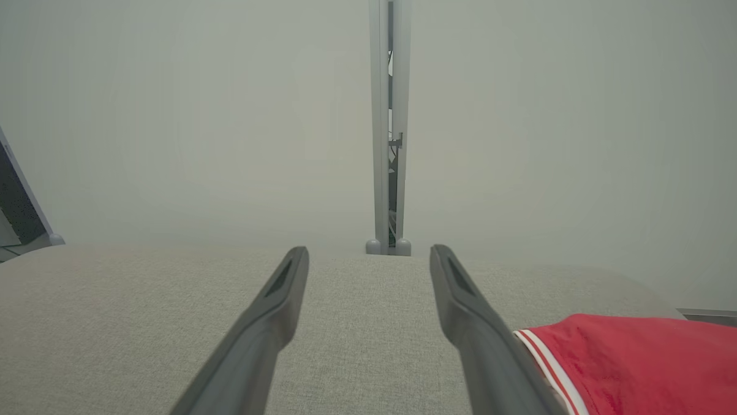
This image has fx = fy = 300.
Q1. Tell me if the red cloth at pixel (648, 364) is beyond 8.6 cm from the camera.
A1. Yep.

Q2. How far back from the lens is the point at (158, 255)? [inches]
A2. Somewhere near 19.0 in.

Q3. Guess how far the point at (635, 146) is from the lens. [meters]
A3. I'd say 0.611 m.

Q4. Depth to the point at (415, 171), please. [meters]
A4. Close to 0.692 m.

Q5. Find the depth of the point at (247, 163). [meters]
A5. Somewhere near 0.719 m.

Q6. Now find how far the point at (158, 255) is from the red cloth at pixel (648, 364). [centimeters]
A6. Roughly 61.5 cm.

